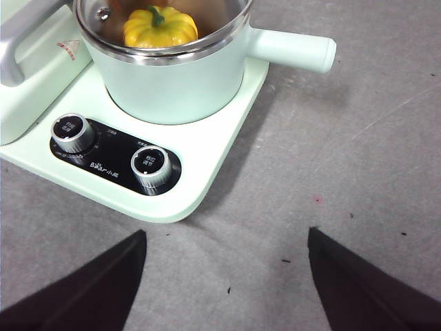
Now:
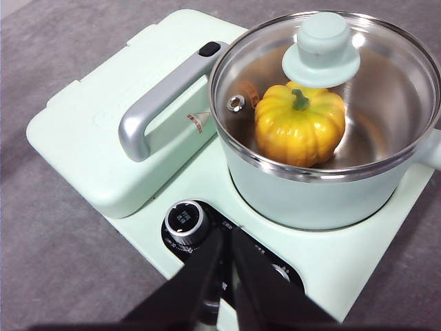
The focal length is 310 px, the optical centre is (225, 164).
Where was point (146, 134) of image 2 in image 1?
[17, 61]
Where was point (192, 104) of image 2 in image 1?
[60, 33]
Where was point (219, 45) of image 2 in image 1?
out of view
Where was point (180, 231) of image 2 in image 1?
[67, 138]
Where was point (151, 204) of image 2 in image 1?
[35, 129]
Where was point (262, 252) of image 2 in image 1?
[145, 145]
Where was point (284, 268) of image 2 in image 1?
[164, 152]
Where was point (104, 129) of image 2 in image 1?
out of view
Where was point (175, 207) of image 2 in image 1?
[59, 120]
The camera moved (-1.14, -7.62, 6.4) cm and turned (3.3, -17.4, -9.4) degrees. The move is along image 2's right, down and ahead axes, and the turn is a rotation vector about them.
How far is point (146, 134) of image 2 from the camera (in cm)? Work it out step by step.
Same point in image 1: (17, 61)
Lens distortion: small
With the camera's turn undone = (17, 61) rotated by (-3.3, 17.4, 9.4) degrees = (150, 71)
Shift in y = 71 − 134 = -63 px
Pixels from centre = 71 − 164 = -93 px
Depth = (focal length × move down − pixels from centre × move ahead) / shift = (310 × (-7.62) − (-93) × 6.4) / (-63) = (-2362.2 − (-595.2)) / (-63) = -1767 / (-63) = 28.0 cm
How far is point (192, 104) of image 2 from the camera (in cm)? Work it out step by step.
Same point in image 1: (60, 33)
Lens distortion: small
With the camera's turn undone = (60, 33) rotated by (-3.3, 17.4, 9.4) degrees = (187, 50)
Shift in y = 50 − 104 = -54 px
Pixels from centre = 50 − 164 = -114 px
Depth = (focal length × move down − pixels from centre × move ahead) / shift = (310 × (-7.62) − (-114) × 6.4) / (-54) = (-2362.2 − (-729.6)) / (-54) = -1632.6 / (-54) = 30.2 cm
